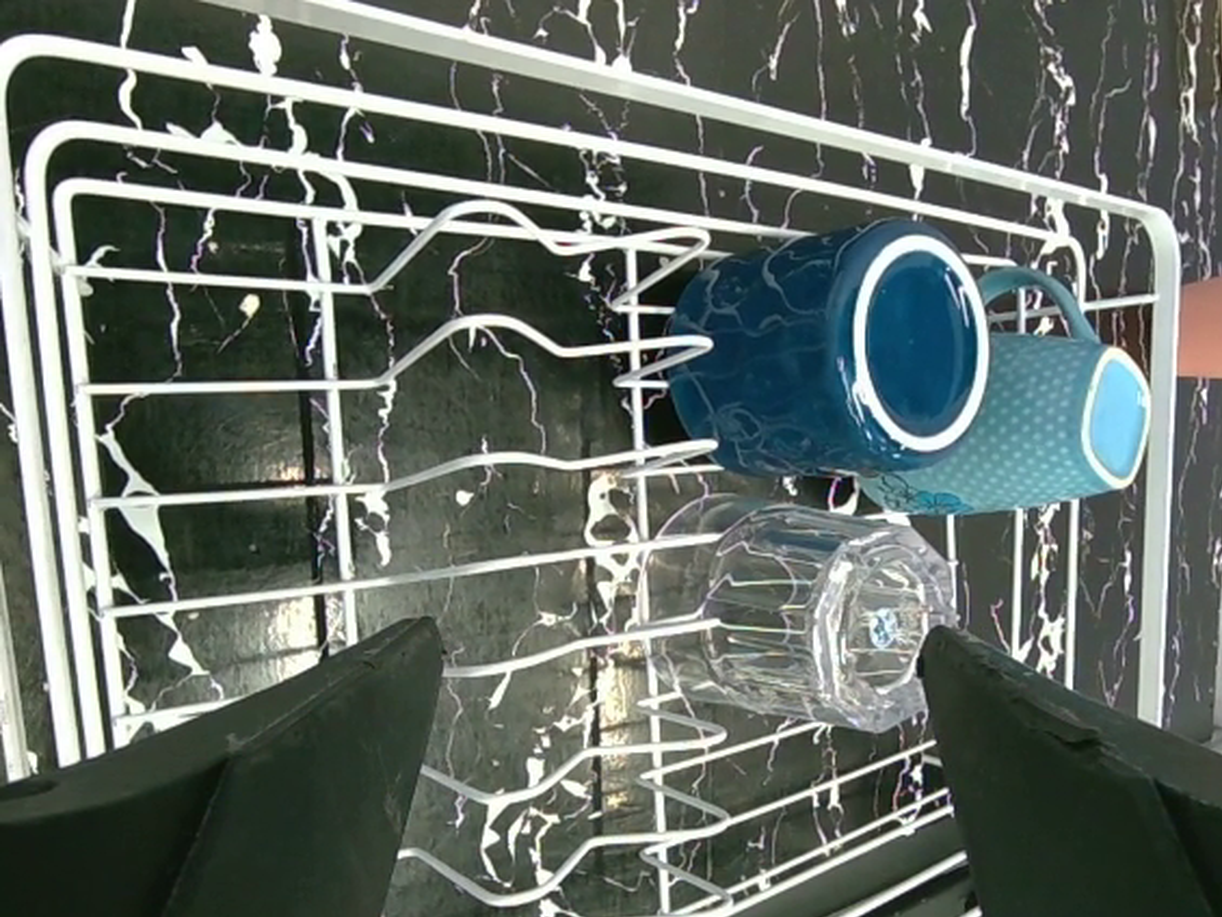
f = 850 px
Q1. Suppose the light teal cup seen at 1060,431 gets carried past the dark blue cup seen at 848,362 to its far side. Would it go right or left across the image?
A1. Left.

Q2. If I crop a thin strip at a time from the right side, which of the light teal cup seen at 1060,431 or the dark blue cup seen at 848,362 stays in the picture longer?
A2. The dark blue cup.

